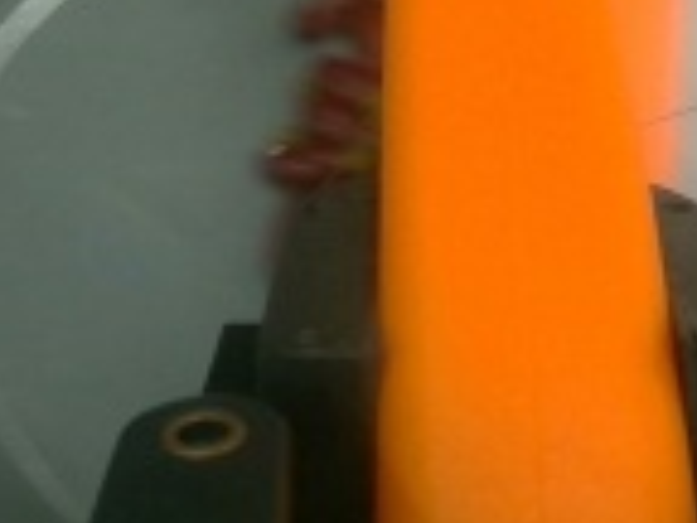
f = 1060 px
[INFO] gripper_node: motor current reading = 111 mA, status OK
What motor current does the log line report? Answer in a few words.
111 mA
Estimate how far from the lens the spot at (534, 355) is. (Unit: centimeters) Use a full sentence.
The z-distance from the camera to the spot at (534, 355) is 7.9cm.
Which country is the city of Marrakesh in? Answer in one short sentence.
Marrakesh is in Morocco.
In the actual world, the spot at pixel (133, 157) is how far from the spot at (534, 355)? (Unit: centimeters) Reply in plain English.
Straight-line distance, the spot at pixel (133, 157) to the spot at (534, 355): 12.7cm.
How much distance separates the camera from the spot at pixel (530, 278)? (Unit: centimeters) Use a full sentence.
The distance between the lens and the spot at pixel (530, 278) is 8.2cm.
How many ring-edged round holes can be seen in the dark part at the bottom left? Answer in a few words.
Just one.
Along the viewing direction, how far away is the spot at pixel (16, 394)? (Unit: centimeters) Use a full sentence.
Along the camera's viewing axis, the spot at pixel (16, 394) is 17.3cm out.
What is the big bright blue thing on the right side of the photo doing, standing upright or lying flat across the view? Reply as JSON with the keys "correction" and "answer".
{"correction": "The big bright thing is orange, not blue.", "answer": "It runs up and down the view."}
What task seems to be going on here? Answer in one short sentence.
A gripper seems to be holding or reaching for something bright orange, though the exact task isn't clear.
